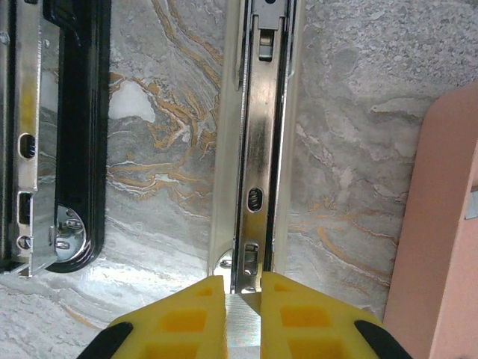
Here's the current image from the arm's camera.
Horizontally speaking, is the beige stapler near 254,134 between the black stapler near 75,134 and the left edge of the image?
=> No.
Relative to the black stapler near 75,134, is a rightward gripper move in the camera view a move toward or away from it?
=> Away from.
